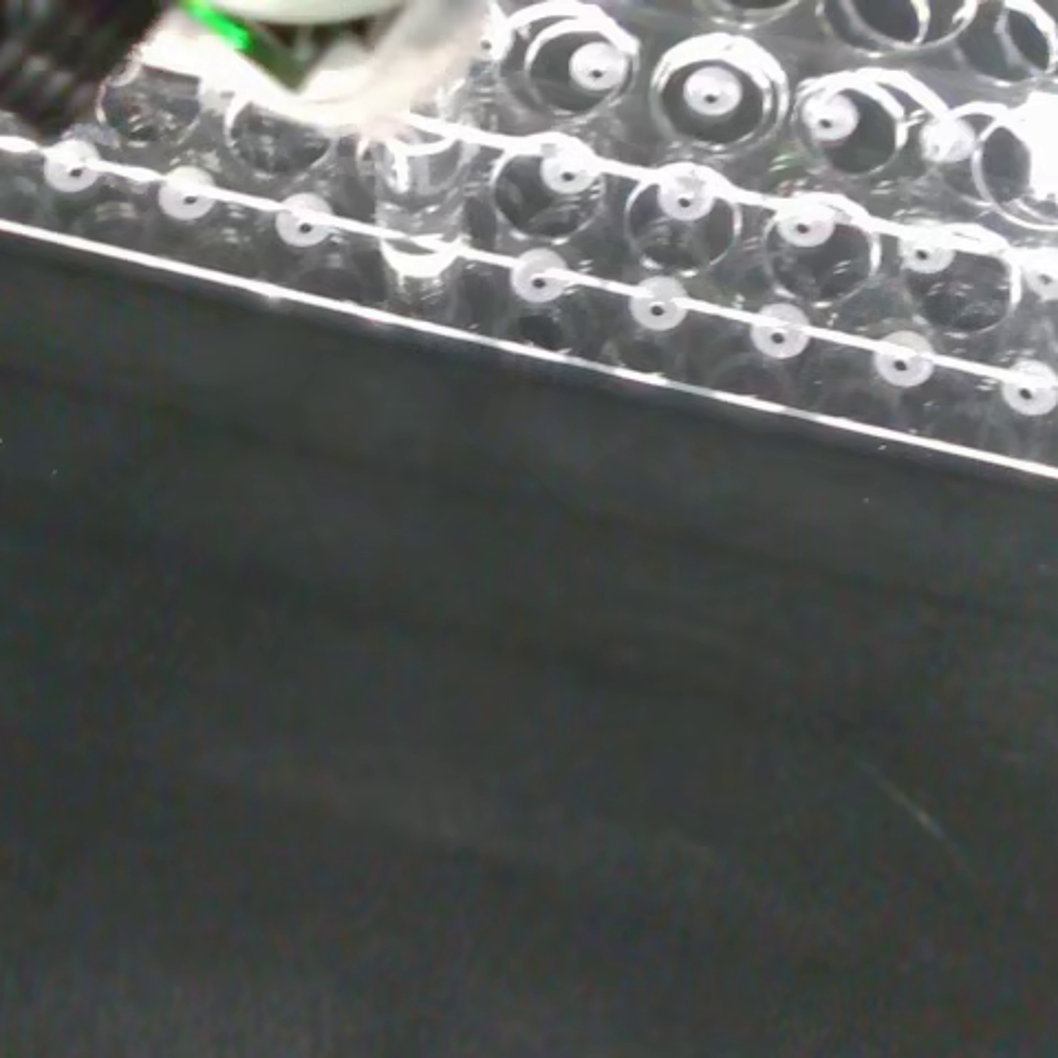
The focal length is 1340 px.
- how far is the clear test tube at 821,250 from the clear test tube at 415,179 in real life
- approx. 7.9 cm
